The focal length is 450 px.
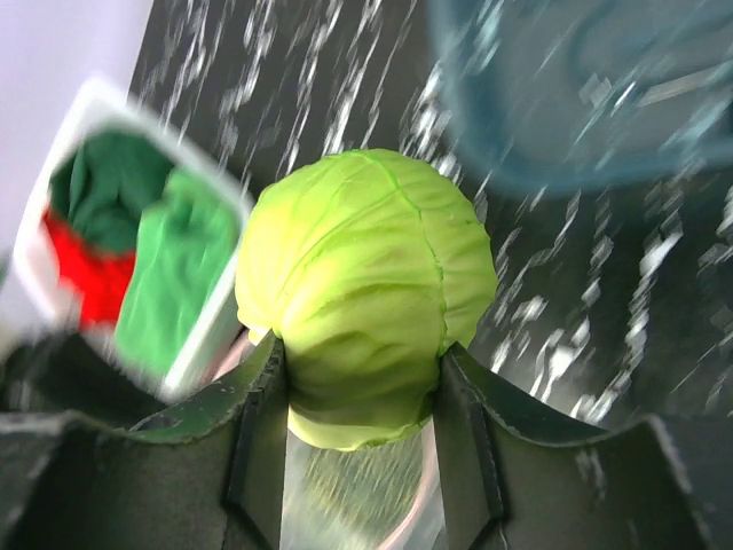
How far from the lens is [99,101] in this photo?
52.0 centimetres

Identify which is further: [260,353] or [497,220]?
[497,220]

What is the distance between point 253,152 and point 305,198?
434 millimetres

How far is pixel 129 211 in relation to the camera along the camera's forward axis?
497 mm

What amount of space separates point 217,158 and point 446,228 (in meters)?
0.501

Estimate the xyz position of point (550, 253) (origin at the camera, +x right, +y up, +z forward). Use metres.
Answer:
(0.149, 0.022, 0.372)

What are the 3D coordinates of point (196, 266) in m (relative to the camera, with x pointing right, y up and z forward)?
(-0.165, 0.013, 0.422)

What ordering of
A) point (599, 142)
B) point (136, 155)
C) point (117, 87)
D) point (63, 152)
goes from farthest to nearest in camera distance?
1. point (117, 87)
2. point (63, 152)
3. point (136, 155)
4. point (599, 142)

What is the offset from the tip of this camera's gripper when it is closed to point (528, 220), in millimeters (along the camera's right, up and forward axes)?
(136, 70, 234)

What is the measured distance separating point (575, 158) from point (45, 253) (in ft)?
2.054

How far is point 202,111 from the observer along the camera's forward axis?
0.585m

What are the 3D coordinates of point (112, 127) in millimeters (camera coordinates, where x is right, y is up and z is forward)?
(-267, 157, 458)

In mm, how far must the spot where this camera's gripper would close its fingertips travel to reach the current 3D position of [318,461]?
351

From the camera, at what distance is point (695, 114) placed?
0.332m

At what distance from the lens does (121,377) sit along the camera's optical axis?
229 millimetres

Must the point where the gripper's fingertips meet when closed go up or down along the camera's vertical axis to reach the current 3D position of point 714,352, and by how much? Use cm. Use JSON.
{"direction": "down", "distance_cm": 3.2}

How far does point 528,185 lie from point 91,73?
67.1cm

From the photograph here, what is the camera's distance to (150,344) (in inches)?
18.40

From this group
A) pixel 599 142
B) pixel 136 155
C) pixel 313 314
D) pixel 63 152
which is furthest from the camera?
pixel 63 152

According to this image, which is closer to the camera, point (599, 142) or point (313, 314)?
point (313, 314)

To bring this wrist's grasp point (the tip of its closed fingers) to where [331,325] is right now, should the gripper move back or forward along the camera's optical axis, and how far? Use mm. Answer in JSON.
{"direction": "back", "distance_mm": 22}

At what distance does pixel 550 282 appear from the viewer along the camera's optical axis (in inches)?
14.58

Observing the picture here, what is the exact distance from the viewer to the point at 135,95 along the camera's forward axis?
2.151ft

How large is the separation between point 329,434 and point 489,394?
0.062m

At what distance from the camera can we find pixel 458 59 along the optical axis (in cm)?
42.5

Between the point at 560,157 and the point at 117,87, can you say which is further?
the point at 117,87

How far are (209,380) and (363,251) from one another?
2.13 inches
